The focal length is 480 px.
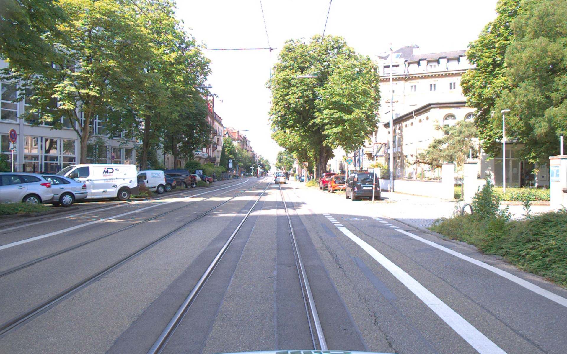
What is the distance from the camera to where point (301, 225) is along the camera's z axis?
547 inches

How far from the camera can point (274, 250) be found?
9.36m

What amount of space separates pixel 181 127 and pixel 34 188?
89.8 feet

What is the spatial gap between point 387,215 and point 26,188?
14.5 metres

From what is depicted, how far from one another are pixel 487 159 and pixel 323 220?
1280 inches

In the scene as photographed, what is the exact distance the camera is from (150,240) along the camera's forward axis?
1065 centimetres

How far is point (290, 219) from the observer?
50.5 feet

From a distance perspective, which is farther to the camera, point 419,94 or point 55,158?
point 419,94

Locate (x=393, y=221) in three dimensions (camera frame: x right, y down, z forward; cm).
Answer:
(365, 156, 1646)

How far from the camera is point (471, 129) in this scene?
3905cm

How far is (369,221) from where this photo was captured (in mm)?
16102

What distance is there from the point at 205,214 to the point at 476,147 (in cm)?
3566

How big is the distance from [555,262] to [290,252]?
452 cm

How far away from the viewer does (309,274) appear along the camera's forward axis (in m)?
7.21

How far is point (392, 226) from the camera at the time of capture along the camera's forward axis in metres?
14.8

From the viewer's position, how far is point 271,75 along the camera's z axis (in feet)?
172

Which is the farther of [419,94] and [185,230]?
[419,94]

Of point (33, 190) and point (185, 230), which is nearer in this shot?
point (185, 230)

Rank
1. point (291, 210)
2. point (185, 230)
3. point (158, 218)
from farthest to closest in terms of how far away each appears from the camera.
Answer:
point (291, 210) > point (158, 218) > point (185, 230)

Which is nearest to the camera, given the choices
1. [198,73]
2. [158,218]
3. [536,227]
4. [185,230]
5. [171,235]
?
[536,227]

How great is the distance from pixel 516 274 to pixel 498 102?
87.3 feet

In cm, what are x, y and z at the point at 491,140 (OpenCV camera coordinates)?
(1675, -262, 3922)

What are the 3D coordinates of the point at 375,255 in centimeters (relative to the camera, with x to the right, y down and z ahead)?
(168, 147, 912)
